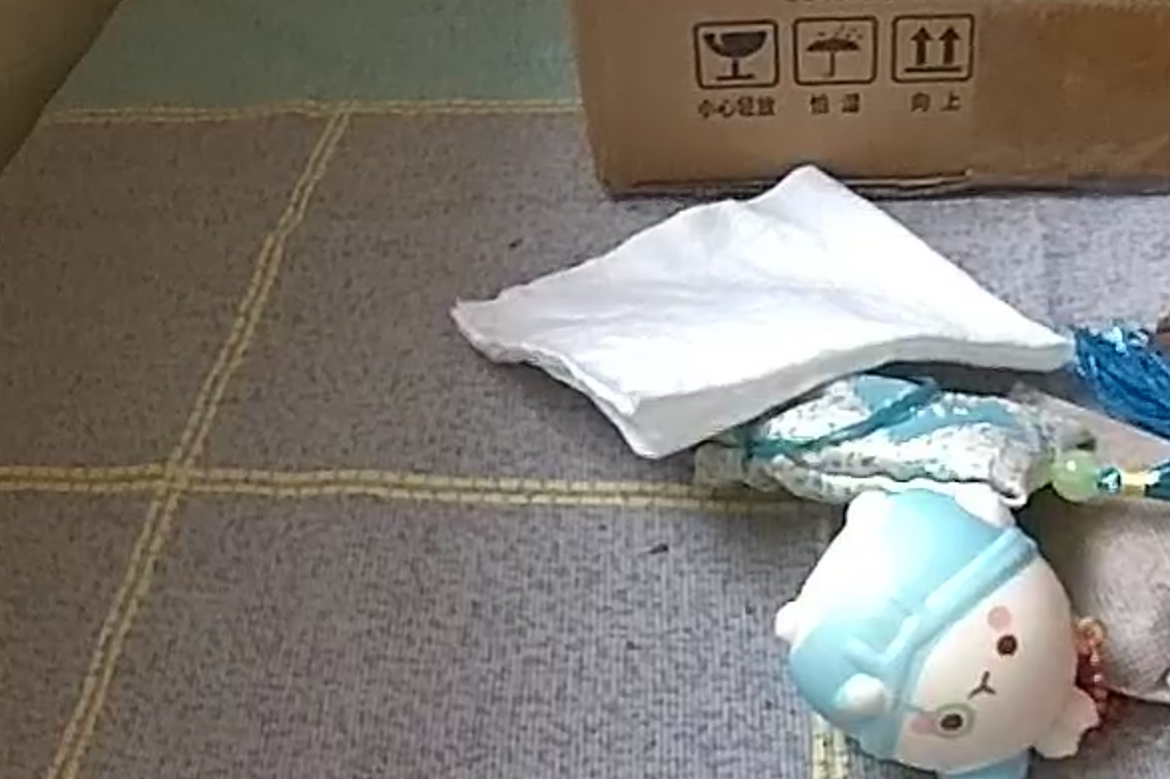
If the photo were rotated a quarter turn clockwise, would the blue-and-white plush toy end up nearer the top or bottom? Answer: bottom
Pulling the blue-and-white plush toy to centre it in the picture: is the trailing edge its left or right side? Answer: right
